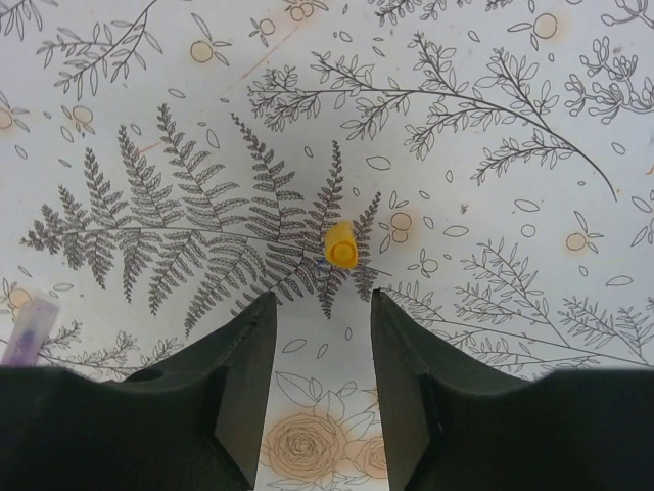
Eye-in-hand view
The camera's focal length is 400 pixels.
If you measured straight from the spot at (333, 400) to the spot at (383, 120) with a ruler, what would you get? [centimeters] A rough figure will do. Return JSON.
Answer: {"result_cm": 13}
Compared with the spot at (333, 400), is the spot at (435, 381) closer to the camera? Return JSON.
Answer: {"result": true}
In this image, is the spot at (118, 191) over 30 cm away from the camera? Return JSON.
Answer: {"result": false}
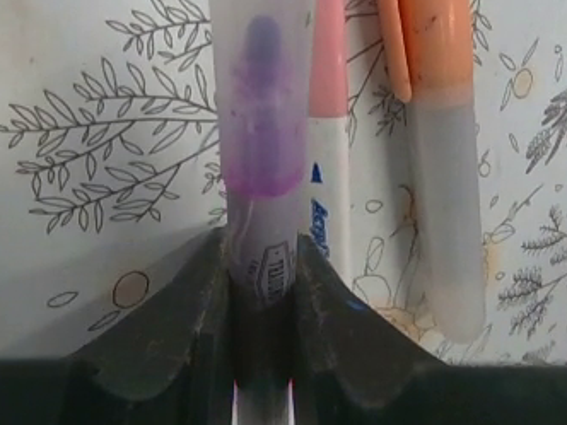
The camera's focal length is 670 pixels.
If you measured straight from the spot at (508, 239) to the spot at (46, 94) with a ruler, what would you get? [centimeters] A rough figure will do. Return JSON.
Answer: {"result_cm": 16}
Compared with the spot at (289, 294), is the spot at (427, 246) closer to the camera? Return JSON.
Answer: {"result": false}
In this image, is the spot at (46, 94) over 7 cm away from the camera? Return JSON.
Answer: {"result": true}
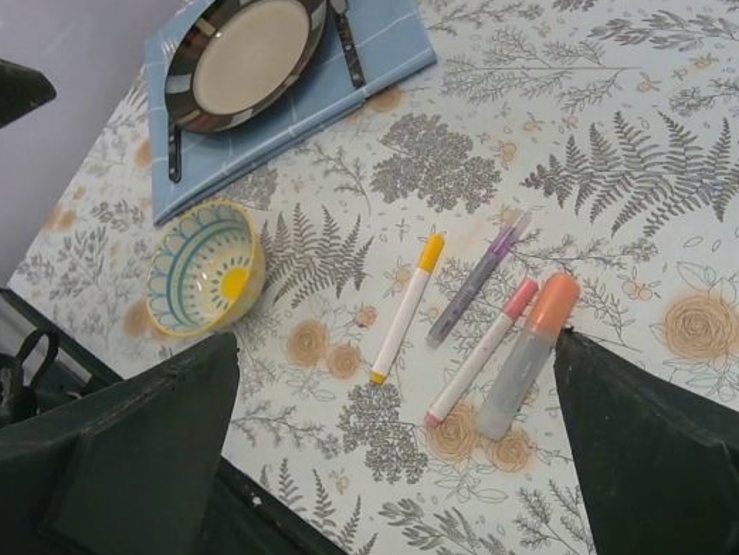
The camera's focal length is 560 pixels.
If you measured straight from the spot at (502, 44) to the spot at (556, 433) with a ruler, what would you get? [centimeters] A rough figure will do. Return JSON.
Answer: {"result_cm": 33}
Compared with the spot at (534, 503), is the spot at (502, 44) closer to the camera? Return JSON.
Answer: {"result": false}
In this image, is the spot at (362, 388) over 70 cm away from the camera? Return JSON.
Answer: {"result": false}
